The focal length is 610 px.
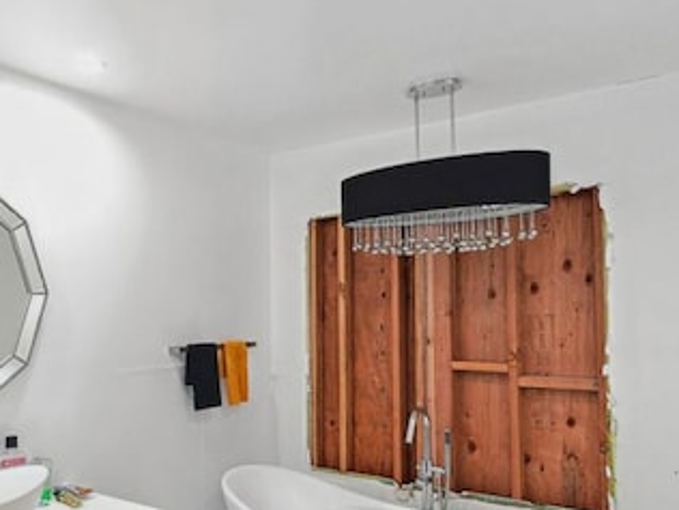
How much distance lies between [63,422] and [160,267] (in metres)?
0.91

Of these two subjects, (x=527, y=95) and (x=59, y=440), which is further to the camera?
(x=527, y=95)

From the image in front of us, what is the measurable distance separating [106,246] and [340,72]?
128 centimetres

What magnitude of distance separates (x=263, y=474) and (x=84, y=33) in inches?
89.7

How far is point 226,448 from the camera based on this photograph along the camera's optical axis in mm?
3293

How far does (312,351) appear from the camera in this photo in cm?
360

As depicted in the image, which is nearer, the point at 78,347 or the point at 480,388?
the point at 78,347

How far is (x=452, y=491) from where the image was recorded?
311cm

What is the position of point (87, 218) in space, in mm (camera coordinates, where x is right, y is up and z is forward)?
(-1136, 159, 2676)

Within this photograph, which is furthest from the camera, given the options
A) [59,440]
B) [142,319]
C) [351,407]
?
[351,407]

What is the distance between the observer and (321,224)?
369 cm

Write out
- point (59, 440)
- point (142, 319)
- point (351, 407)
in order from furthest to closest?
1. point (351, 407)
2. point (142, 319)
3. point (59, 440)

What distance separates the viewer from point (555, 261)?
303cm

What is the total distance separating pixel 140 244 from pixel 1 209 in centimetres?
73

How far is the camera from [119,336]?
2.76m

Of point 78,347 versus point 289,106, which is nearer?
point 78,347

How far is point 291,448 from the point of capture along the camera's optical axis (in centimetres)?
362

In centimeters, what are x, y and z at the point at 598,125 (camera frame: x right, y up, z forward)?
(112, 55, 294)

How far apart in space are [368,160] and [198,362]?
1.45 m

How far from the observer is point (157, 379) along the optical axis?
2.93 metres

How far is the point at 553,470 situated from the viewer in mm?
2899

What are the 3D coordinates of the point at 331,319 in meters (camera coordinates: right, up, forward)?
(-0.06, -0.39, 3.65)

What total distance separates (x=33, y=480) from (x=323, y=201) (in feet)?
7.22
